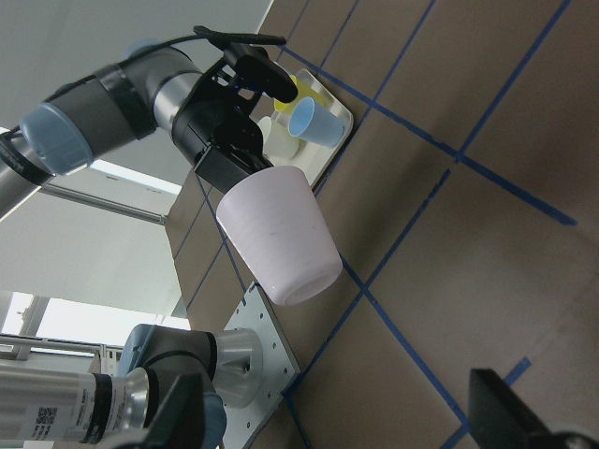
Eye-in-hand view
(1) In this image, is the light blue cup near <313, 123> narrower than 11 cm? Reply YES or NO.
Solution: YES.
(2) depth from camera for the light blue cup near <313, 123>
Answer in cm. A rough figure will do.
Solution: Around 66 cm.
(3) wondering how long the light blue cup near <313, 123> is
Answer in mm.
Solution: Around 86 mm.
